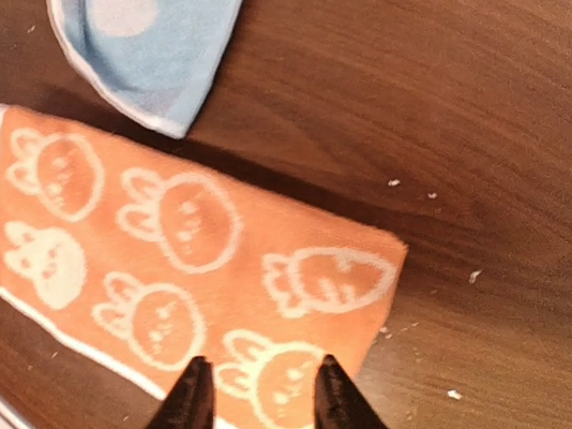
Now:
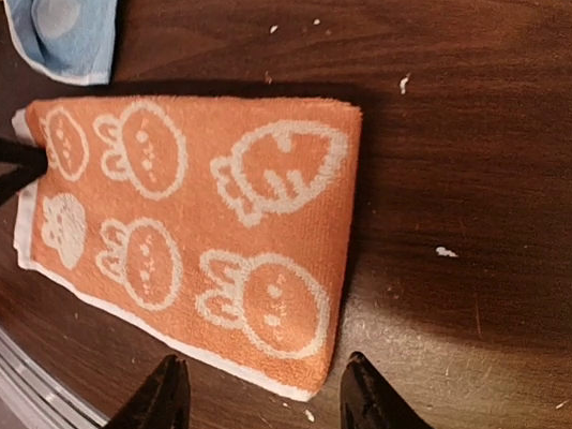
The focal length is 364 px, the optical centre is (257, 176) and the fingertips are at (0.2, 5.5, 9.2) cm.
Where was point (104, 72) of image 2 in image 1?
[180, 124]
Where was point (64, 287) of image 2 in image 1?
[41, 325]
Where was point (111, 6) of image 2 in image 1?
[213, 49]
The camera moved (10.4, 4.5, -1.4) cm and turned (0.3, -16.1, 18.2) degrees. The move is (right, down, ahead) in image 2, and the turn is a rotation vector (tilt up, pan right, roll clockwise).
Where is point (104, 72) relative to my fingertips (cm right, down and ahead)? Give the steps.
Match in image 1: (180, 124)
Lens distortion: too large to triangulate
Depth by eye: about 21.0 cm
Right of the camera: about -9.7 cm
Down from the camera: about -6.6 cm
From the fingertips = (right, down, depth) - fingertips = (-9.7, -6.6, 21.0) - (0.2, 5.5, 9.2) = (-9.9, -12.1, 11.8) cm
Between the fingers? no
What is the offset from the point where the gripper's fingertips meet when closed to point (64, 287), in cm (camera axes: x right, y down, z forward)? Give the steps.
Match in image 1: (41, 325)
Lens distortion: significant, but it mostly cancels in the depth
Without the rotation = (41, 325) rotated by (-0.3, 16.1, -18.2) degrees = (210, 352)
Parallax in x = 210 - 64 = 146 px
Pixels from centre = 210 - 257 = -47 px
Depth = (focal length * move right - pixels from centre * move ahead) / parallax = (364 * 10.4 - (-47) * (-1.4)) / 146 = (3785.6 - 65.8) / 146 = 3719.8 / 146 = 25.5 cm
Right of the camera: about -15.4 cm
Down from the camera: about 8.9 cm
From the fingertips = (right, down, depth) - fingertips = (-15.4, 8.9, 25.5) - (0.2, 5.5, 9.2) = (-15.6, 3.4, 16.3) cm
Between the fingers? no
